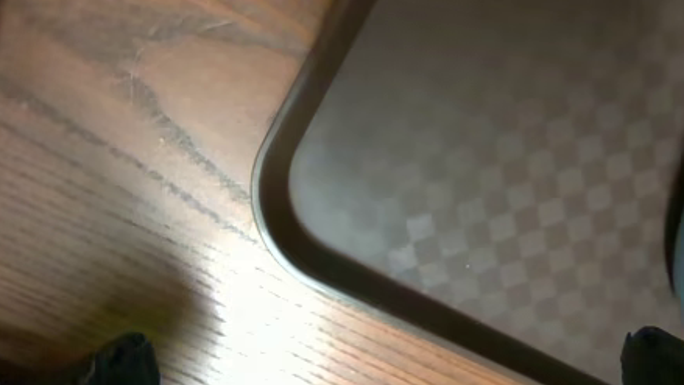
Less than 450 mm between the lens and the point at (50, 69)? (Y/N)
Y
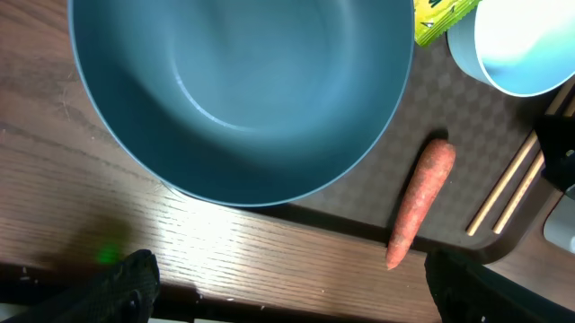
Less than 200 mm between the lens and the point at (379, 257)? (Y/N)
N
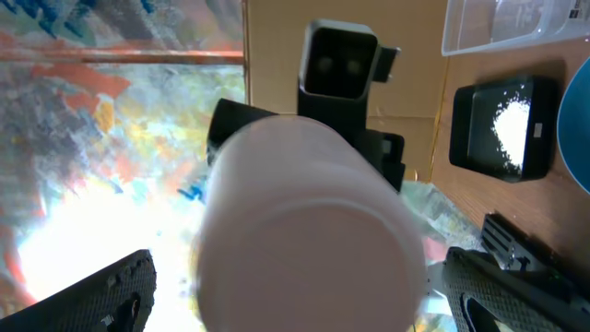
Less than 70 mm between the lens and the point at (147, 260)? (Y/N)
N
